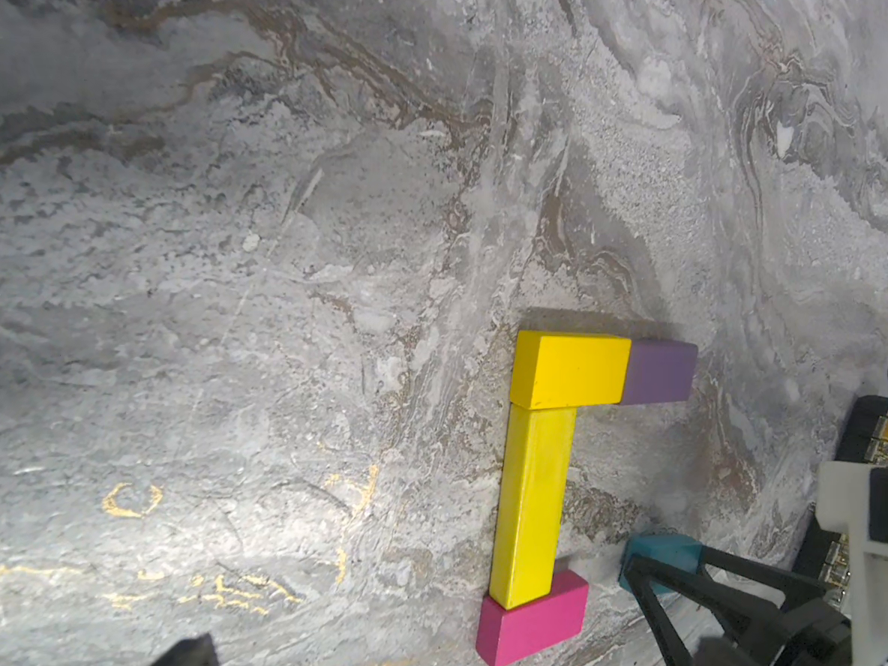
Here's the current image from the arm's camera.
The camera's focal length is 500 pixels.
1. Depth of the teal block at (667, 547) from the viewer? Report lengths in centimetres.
Around 30 centimetres
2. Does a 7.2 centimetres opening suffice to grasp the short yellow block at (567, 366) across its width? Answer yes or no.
Yes
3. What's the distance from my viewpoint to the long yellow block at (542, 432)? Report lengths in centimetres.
Around 22 centimetres
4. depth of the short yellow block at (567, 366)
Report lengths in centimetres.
Around 22 centimetres
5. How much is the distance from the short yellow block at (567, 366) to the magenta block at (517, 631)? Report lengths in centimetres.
Around 12 centimetres
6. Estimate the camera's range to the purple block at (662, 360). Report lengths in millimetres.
Around 256 millimetres
